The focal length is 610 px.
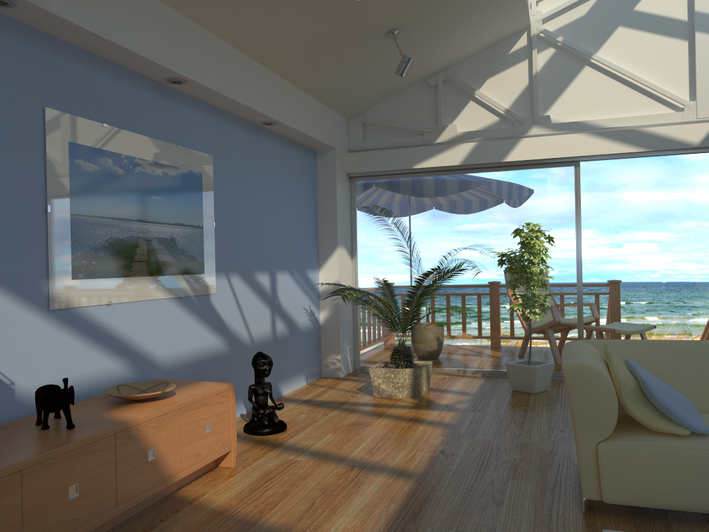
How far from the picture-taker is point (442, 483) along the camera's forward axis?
303 centimetres

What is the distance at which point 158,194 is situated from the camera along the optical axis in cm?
361

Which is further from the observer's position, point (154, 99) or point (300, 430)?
point (300, 430)

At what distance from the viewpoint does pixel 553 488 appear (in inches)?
115

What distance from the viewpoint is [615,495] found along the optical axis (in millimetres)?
2539

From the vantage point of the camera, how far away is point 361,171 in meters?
6.12

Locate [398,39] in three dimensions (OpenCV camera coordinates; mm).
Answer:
(352, -1808, 4912)

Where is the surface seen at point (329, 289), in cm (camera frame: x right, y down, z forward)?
(-24, 23, 592)

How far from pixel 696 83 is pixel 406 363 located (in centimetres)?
339

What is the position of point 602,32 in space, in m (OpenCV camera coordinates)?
(2.20, -2.08, 5.47)

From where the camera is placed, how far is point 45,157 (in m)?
2.84

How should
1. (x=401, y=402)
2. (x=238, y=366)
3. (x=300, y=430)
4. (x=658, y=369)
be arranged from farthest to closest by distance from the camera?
(x=401, y=402)
(x=238, y=366)
(x=300, y=430)
(x=658, y=369)

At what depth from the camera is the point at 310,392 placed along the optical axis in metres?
5.25

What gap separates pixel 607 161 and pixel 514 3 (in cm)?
734

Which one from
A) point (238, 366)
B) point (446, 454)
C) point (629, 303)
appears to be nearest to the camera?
point (446, 454)

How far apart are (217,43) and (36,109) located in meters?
1.43

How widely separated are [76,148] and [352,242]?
3530 mm

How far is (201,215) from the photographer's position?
4027 mm

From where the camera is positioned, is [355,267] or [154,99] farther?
[355,267]

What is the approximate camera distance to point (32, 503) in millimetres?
2087

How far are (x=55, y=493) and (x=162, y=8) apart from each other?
2.52m

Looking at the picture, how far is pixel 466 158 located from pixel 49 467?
14.9 ft

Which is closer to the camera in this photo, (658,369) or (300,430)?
(658,369)
